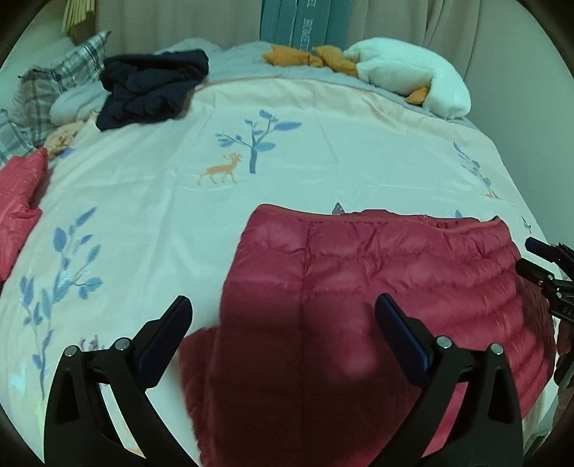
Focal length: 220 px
Work out how much farther the pale printed bedspread at pixel 287,126 lies from the camera than the spot at pixel 327,373 does.
around 0.311 meters
Report the point-to-point distance between the red quilted puffer jacket at pixel 377,287 and the pale printed bedspread at pixel 287,126.
around 0.379 meters
What is the direct line distance between the white goose plush at pixel 413,75 and the spot at pixel 238,168?
around 0.650 meters
Going by depth from the camera, is the white goose plush at pixel 413,75 the nearer one relative to the red quilted puffer jacket at pixel 377,287?
no
How far apart are the spot at pixel 183,147 and the spot at pixel 200,61 in real space, point to point?
around 0.272 meters
Range to the spot at pixel 363,322?
around 0.116 meters
